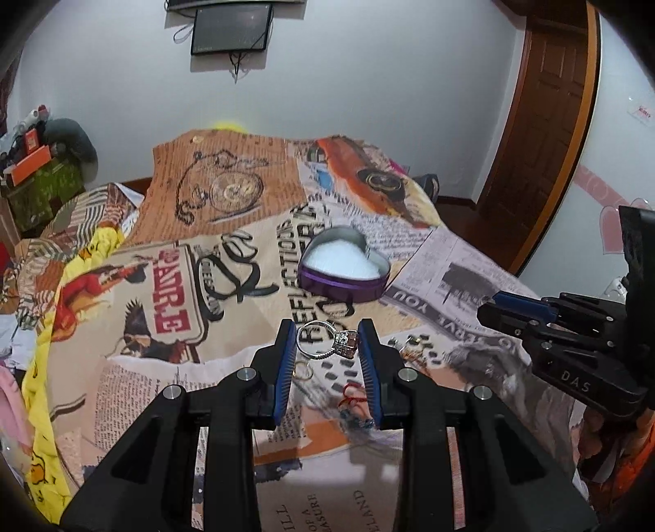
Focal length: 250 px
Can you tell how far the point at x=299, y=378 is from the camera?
18 cm, roughly.
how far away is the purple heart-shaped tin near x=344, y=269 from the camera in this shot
Depth: 27 cm.
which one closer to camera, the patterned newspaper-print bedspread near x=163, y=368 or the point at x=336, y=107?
I'd say the patterned newspaper-print bedspread near x=163, y=368.
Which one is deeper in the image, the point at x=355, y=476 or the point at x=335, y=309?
Looks like the point at x=335, y=309.
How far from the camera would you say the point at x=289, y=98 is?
The point at x=289, y=98 sits about 117 cm away.
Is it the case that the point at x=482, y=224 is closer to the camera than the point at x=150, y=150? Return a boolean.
False
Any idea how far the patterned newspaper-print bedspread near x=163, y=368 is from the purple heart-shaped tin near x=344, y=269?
Just about 21 cm.
